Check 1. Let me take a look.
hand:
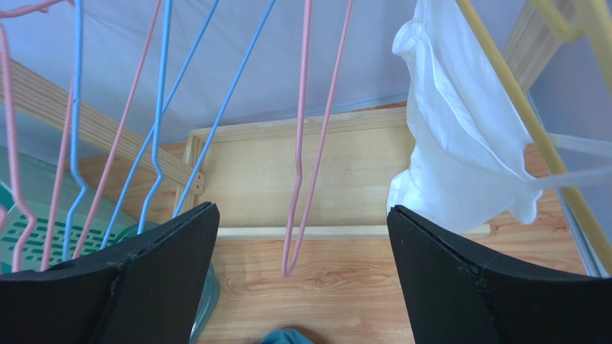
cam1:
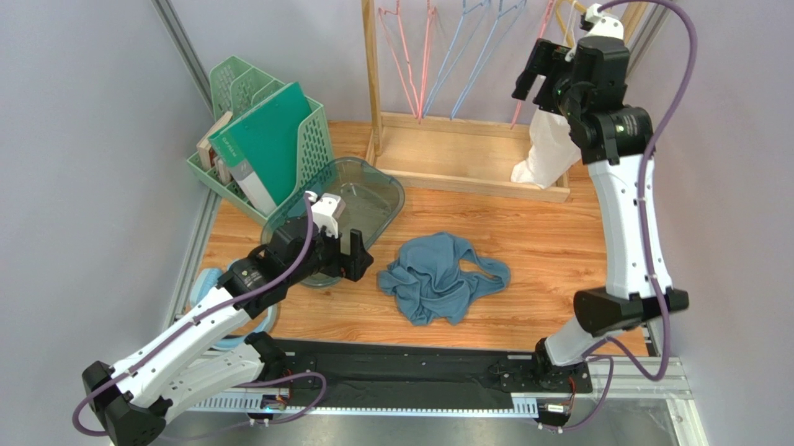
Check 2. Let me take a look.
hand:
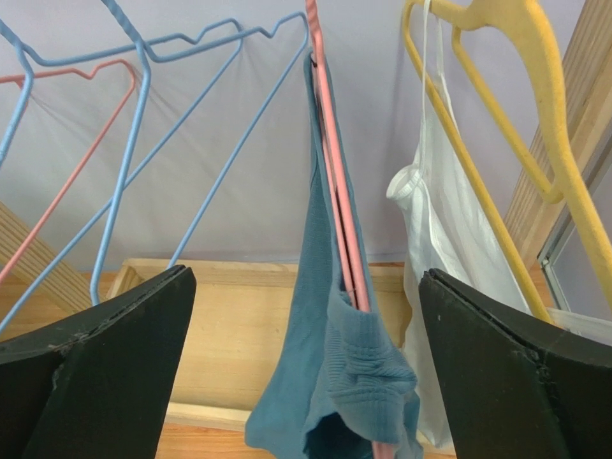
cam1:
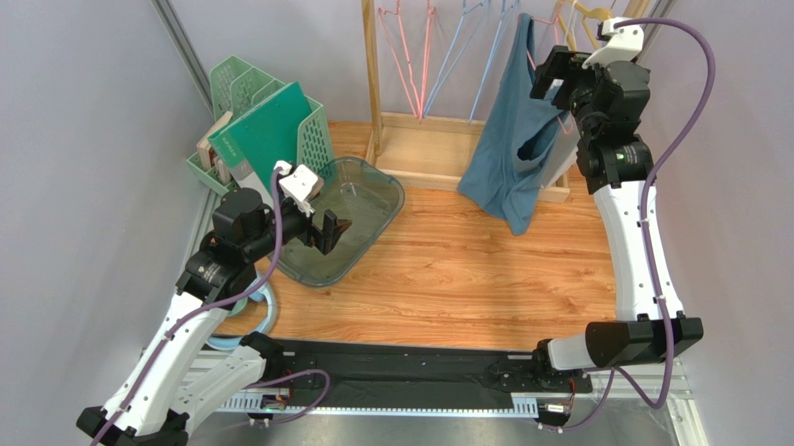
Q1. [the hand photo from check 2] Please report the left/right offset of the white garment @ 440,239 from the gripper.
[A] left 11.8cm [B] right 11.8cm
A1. B

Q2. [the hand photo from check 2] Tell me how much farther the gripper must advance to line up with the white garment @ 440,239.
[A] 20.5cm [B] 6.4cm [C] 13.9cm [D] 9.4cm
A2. C

